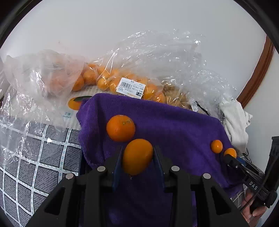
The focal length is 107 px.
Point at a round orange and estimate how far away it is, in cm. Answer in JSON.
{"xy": [120, 128], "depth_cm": 13.9}
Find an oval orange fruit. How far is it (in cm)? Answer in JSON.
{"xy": [137, 157], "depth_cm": 10.1}
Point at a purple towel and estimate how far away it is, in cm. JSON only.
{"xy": [174, 125], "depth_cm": 21.5}
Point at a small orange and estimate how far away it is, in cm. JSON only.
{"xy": [216, 146], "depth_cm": 19.4}
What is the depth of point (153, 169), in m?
0.144
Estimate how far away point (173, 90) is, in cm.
26.5
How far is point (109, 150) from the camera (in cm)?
14.1
